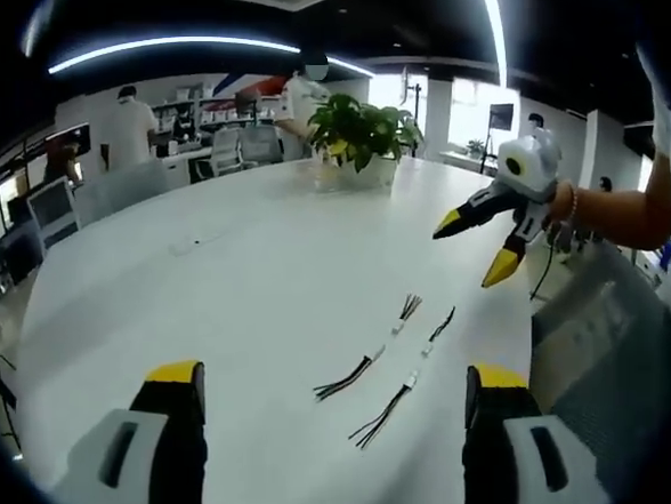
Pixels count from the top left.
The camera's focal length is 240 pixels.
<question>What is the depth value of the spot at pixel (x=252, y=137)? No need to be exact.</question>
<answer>From the viewpoint of this photo, the spot at pixel (x=252, y=137) is 96 in away.</answer>
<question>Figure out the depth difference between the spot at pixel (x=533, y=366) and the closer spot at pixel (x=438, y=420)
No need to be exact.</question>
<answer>Depth-wise, the spot at pixel (x=533, y=366) exceeds the spot at pixel (x=438, y=420) by 2 in.</answer>
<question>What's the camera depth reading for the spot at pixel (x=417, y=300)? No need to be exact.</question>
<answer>The spot at pixel (x=417, y=300) lies at roughly 13 in from the camera.</answer>
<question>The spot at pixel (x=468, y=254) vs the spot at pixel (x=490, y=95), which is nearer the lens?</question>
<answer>Of the spot at pixel (x=468, y=254) and the spot at pixel (x=490, y=95), the lower depth value goes to the spot at pixel (x=468, y=254).</answer>
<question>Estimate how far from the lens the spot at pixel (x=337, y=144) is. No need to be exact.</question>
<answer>The distance between the camera and the spot at pixel (x=337, y=144) comes out to 26 in.</answer>
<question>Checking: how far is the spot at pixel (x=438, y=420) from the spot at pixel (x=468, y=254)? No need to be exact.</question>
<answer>Between the spot at pixel (x=438, y=420) and the spot at pixel (x=468, y=254), the distance is 14 in.</answer>
